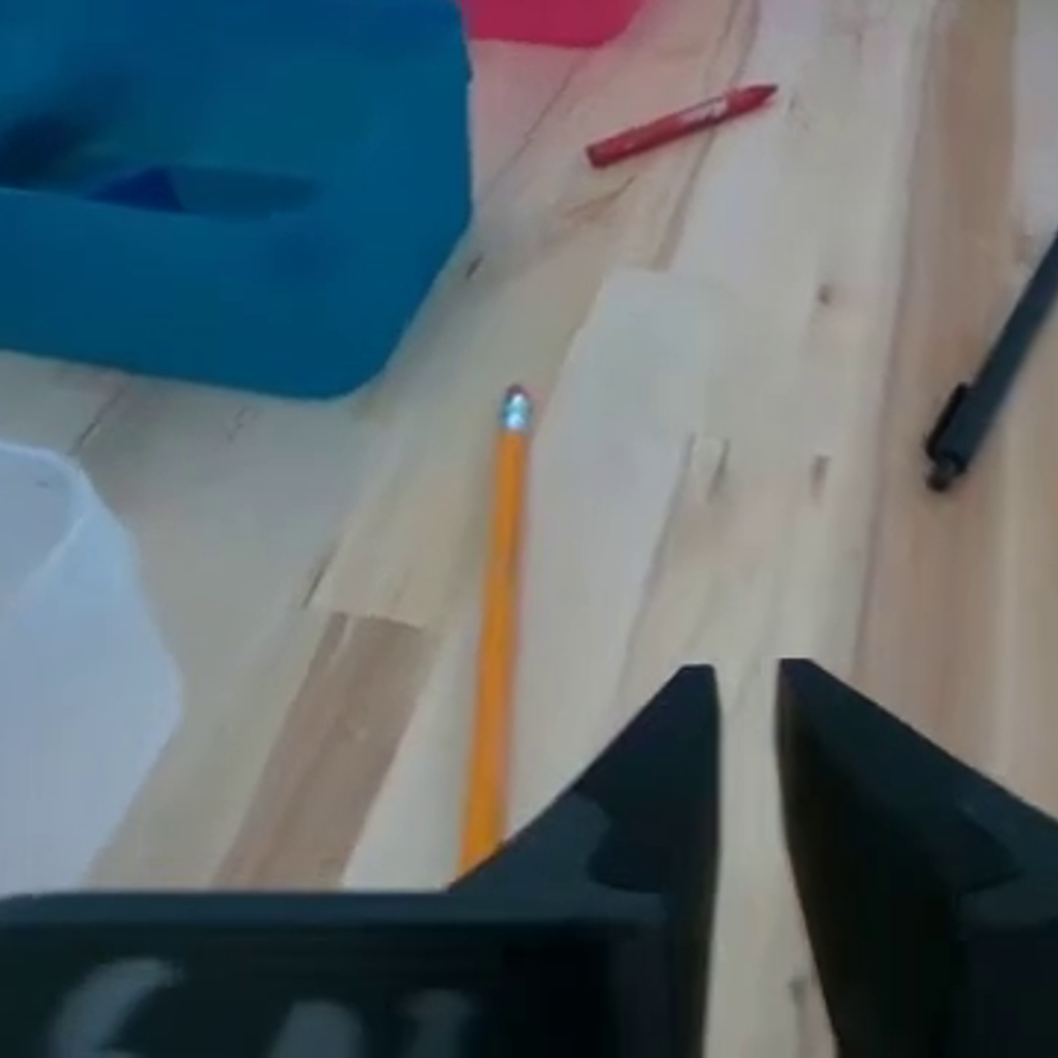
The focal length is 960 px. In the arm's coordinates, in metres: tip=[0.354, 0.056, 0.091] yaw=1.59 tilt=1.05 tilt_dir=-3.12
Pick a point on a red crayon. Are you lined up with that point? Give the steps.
Red crayon: at (739, 101)
Going straight down, the gripper lands at: (713, 963)
Offset right in the image ~ 0.022 m
Offset up in the image ~ 0.316 m
Image right, in the arm's axes = (cos(yaw), sin(yaw)) = (cos(1.59), sin(1.59)) = (-0.019, 1.000)
Image up, in the arm's axes = (-sin(yaw), cos(yaw)) = (-1.000, -0.019)
Move = offset right * image right + offset up * image up = 0.022 * (-0.019, 1.000) + 0.316 * (-1.000, -0.019) = (-0.316, 0.016) m
New position = tip + move = (0.354, 0.056) + (-0.316, 0.016) = (0.038, 0.072) m
Length of the move = sqrt((-0.316)**2 + 0.016**2) = 0.316 m
Lined up (within 0.02 m)? 0.316 >= 0.02, so no
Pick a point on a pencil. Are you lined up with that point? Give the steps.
Pencil: at (483, 818)
Going straight down, the gripper lands at: (713, 963)
Offset right in the image ~ -0.047 m
Offset up in the image ~ 0.029 m
Image right, in the arm's axes = (cos(yaw), sin(yaw)) = (cos(1.59), sin(1.59)) = (-0.019, 1.000)
Image up, in the arm's axes = (-sin(yaw), cos(yaw)) = (-1.000, -0.019)
Move = offset right * image right + offset up * image up = -0.047 * (-0.019, 1.000) + 0.029 * (-1.000, -0.019) = (-0.028, -0.048) m
New position = tip + move = (0.354, 0.056) + (-0.028, -0.048) = (0.326, 0.008) m
Length of the move = sqrt((-0.028)**2 + (-0.048)**2) = 0.056 m
Lined up (within 0.02 m)? 0.056 >= 0.02, so no
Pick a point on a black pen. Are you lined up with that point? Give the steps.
Black pen: at (968, 415)
Going straight down, the gripper lands at: (713, 963)
Offset right in the image ~ 0.077 m
Offset up in the image ~ 0.142 m
Image right, in the arm's axes = (cos(yaw), sin(yaw)) = (cos(1.59), sin(1.59)) = (-0.019, 1.000)
Image up, in the arm's axes = (-sin(yaw), cos(yaw)) = (-1.000, -0.019)
Move = offset right * image right + offset up * image up = 0.077 * (-0.019, 1.000) + 0.142 * (-1.000, -0.019) = (-0.143, 0.074) m
New position = tip + move = (0.354, 0.056) + (-0.143, 0.074) = (0.211, 0.130) m
Length of the move = sqrt((-0.143)**2 + 0.074**2) = 0.161 m
Lined up (within 0.02 m)? 0.161 >= 0.02, so no
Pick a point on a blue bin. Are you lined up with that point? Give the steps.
Blue bin: at (1, 127)
Going straight down, the gripper lands at: (713, 963)
Offset right in the image ~ -0.243 m
Offset up in the image ~ 0.271 m
Image right, in the arm's axes = (cos(yaw), sin(yaw)) = (cos(1.59), sin(1.59)) = (-0.019, 1.000)
Image up, in the arm's axes = (-sin(yaw), cos(yaw)) = (-1.000, -0.019)
Move = offset right * image right + offset up * image up = -0.243 * (-0.019, 1.000) + 0.271 * (-1.000, -0.019) = (-0.266, -0.248) m
New position = tip + move = (0.354, 0.056) + (-0.266, -0.248) = (0.088, -0.192) m
Length of the move = sqrt((-0.266)**2 + (-0.248)**2) = 0.364 m
Lined up (within 0.02 m)? 0.364 >= 0.02, so no
